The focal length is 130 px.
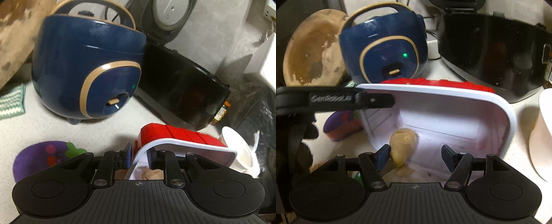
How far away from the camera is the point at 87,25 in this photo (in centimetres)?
11.5

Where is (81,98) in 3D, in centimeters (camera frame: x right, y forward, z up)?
(-7.7, 16.1, 2.0)

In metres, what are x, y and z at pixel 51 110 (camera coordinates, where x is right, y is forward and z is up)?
(-0.148, 0.185, 0.007)

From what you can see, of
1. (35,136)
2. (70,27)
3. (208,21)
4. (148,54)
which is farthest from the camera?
(208,21)

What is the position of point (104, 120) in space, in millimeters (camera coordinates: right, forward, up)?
(-72, 268, -14)

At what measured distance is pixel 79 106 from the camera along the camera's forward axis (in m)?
0.170

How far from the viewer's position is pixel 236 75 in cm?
49.5

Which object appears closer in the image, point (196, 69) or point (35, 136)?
point (35, 136)

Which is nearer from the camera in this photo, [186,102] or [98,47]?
[98,47]

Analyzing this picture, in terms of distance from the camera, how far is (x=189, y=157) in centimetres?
8.6

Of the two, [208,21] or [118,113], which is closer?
[118,113]

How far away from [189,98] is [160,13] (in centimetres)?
29.4

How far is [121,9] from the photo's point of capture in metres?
0.187

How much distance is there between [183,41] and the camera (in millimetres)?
514

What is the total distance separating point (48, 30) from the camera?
4.47 inches

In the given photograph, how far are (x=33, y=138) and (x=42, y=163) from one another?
0.254 feet

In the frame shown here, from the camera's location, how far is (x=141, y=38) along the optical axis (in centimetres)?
17.5

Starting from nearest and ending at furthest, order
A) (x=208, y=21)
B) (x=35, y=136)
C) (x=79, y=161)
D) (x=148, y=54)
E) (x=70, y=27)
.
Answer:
(x=79, y=161)
(x=70, y=27)
(x=35, y=136)
(x=148, y=54)
(x=208, y=21)

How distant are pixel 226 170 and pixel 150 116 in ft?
0.935

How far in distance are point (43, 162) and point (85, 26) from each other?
0.563 ft

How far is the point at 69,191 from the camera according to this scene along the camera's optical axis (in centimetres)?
4.8

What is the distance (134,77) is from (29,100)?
0.238m

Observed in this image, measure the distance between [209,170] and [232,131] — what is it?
339 millimetres
